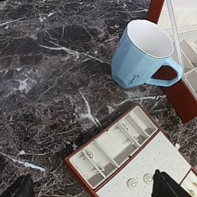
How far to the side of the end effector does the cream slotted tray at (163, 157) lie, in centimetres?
right: 11.5 centimeters
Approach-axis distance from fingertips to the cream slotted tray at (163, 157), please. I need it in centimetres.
approx. 14.7 centimeters
